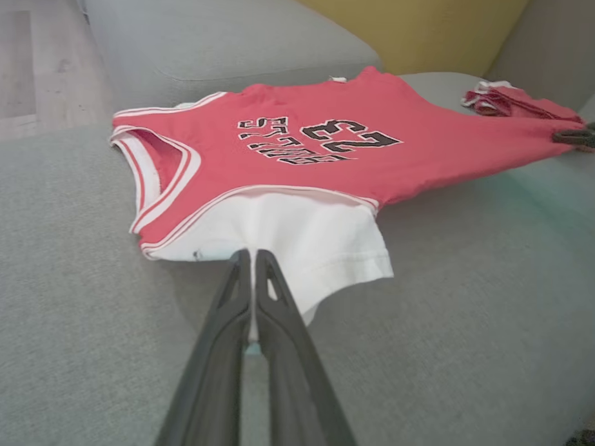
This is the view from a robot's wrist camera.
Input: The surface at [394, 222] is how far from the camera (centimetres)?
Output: 31.4 cm
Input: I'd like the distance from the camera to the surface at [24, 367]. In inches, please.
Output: 6.5 in
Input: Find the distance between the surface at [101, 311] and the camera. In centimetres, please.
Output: 19.7 cm
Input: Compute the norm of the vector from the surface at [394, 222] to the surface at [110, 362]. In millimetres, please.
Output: 262 mm
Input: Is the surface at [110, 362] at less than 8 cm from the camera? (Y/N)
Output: N
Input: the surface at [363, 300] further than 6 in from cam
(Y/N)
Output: Y
